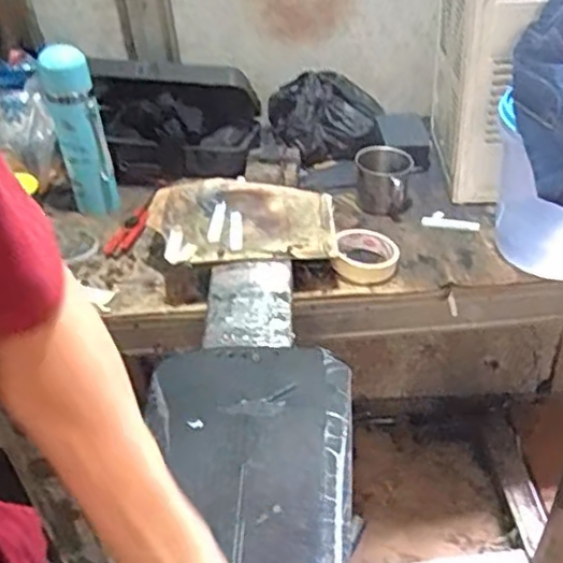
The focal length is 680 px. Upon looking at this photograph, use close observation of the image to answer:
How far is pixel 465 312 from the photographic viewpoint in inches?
35.93

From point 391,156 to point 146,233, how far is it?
14.77 inches

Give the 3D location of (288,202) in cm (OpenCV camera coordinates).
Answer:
(1.1, -10.7, 95.1)

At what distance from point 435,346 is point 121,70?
3.297 feet

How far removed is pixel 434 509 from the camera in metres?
1.57

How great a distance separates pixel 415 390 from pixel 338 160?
2.842 feet

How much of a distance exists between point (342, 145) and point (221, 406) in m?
0.64

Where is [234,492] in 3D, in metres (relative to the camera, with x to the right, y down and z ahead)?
(-0.040, 0.182, 0.581)

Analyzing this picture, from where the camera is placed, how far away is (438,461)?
1.66 m

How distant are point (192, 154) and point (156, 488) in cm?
74.5

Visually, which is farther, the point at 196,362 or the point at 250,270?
the point at 250,270

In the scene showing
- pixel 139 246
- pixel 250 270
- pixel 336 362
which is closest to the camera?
pixel 336 362

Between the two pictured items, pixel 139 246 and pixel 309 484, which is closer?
pixel 309 484

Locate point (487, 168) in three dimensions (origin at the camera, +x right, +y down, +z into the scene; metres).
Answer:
(0.309, -0.169, 1.011)

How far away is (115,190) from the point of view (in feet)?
3.54

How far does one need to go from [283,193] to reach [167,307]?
228 millimetres

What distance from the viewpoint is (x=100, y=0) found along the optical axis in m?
1.27

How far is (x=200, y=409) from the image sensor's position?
2.152 ft

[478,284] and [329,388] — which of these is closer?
[329,388]

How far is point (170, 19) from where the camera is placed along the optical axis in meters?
1.29

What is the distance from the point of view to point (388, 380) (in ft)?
5.63

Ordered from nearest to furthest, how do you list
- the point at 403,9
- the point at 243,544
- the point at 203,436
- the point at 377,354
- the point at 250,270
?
1. the point at 243,544
2. the point at 203,436
3. the point at 250,270
4. the point at 403,9
5. the point at 377,354

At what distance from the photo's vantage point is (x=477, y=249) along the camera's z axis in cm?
94.9
